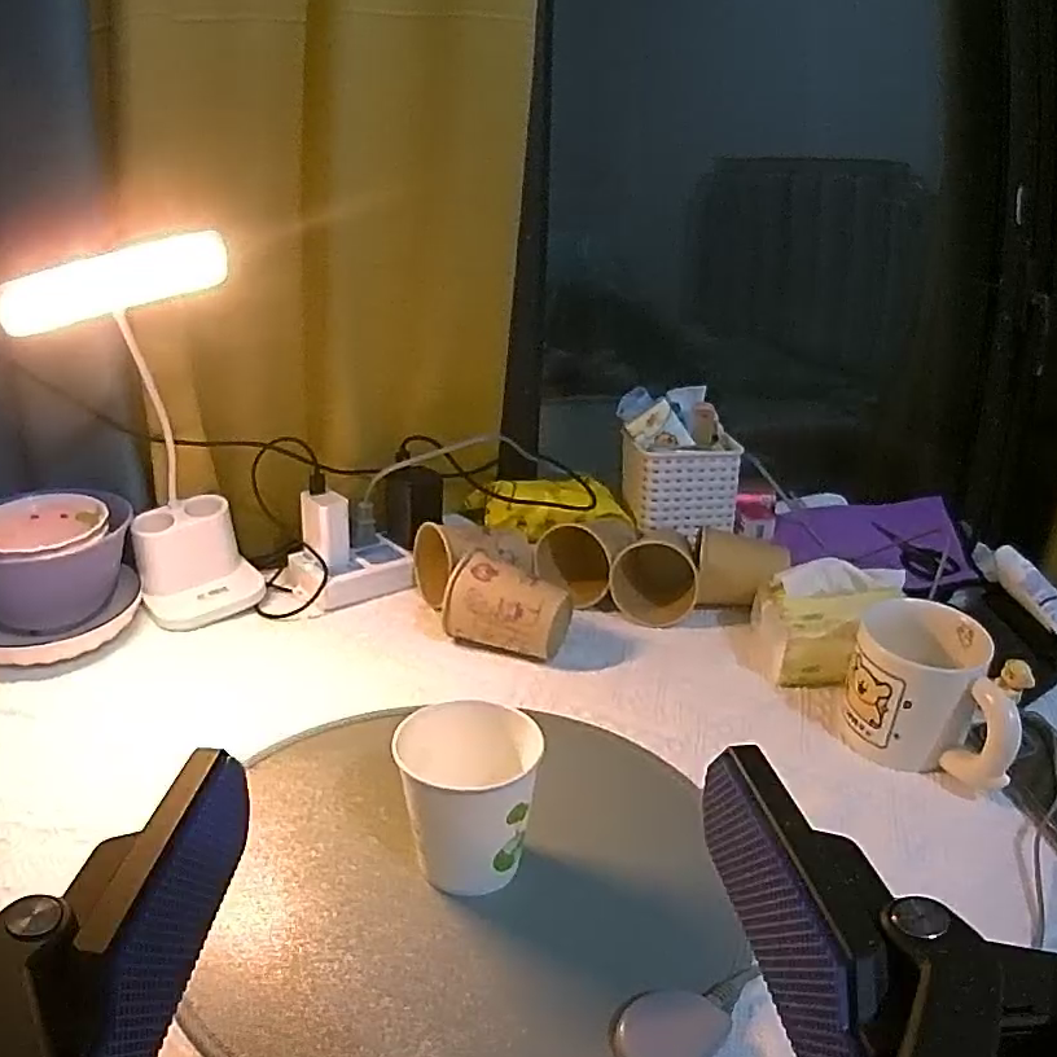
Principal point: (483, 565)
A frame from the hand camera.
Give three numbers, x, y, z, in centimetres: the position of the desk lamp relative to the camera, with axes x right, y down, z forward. (-24.3, 3.0, 65.7)
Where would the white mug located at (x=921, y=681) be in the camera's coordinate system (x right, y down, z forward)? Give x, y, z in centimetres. (27.1, 8.5, 42.8)
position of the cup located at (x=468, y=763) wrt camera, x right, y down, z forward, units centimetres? (-0.4, 11.5, 40.2)
